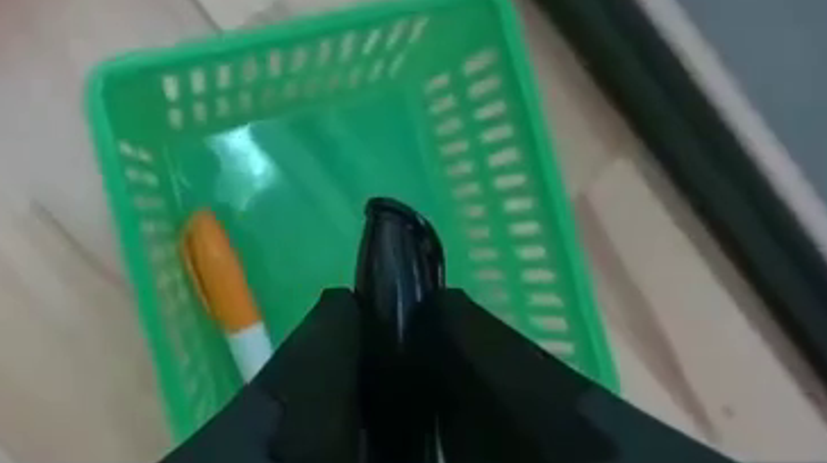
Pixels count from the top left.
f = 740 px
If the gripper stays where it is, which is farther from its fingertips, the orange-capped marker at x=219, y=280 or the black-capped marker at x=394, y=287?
orange-capped marker
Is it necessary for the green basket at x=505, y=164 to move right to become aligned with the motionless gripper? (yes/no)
No
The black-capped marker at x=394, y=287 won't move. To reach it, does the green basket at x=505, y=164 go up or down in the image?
down
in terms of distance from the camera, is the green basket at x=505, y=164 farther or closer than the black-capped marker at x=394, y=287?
farther
